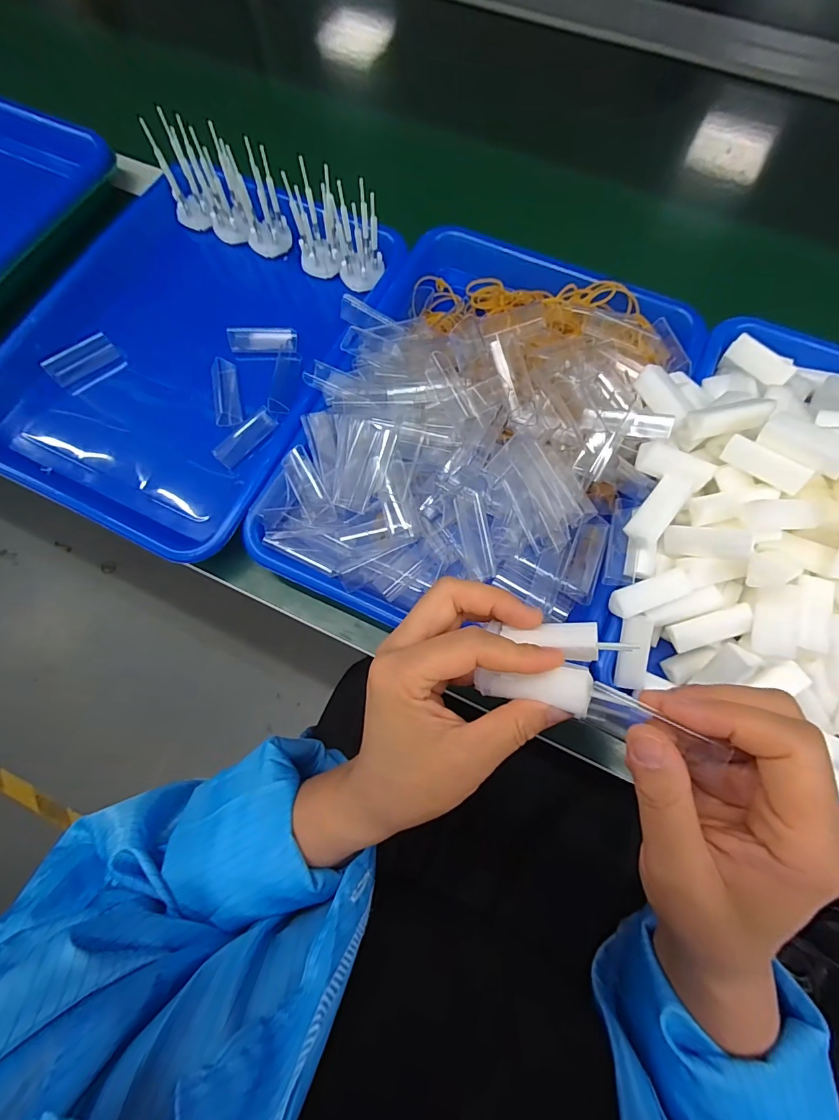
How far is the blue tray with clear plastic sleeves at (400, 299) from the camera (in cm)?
32.0
